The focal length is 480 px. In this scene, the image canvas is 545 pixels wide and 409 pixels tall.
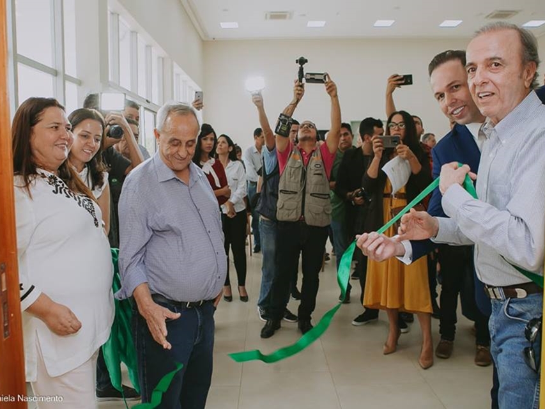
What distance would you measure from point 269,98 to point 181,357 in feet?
39.3

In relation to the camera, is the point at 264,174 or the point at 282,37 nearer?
the point at 264,174

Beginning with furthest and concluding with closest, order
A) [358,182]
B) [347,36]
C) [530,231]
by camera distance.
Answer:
[347,36]
[358,182]
[530,231]

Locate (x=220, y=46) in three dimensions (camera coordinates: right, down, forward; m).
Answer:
(-1.43, -4.39, 13.47)

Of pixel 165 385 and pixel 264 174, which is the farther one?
pixel 264 174

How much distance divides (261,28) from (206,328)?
11.4 m

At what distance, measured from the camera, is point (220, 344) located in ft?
12.5

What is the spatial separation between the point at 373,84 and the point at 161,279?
12461 mm

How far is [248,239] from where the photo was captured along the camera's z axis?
8.27 meters

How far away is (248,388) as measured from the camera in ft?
9.94

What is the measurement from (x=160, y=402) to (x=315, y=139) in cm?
272

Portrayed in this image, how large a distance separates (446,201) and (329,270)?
199 inches

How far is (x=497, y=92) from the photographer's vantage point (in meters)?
1.39

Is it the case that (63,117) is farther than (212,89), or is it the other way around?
(212,89)

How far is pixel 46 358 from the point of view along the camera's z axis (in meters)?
1.57

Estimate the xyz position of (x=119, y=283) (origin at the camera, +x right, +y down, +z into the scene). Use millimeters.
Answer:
(-671, 345, 2131)

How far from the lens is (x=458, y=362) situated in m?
3.39

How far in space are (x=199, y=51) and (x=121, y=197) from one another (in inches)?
459

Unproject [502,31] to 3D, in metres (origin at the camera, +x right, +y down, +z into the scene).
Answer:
(0.66, -0.50, 1.38)

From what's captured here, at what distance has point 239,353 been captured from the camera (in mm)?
1722

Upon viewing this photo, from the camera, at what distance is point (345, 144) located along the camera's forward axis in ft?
19.3

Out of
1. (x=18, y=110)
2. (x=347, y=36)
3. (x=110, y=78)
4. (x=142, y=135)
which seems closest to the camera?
(x=18, y=110)

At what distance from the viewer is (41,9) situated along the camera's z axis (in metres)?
4.67
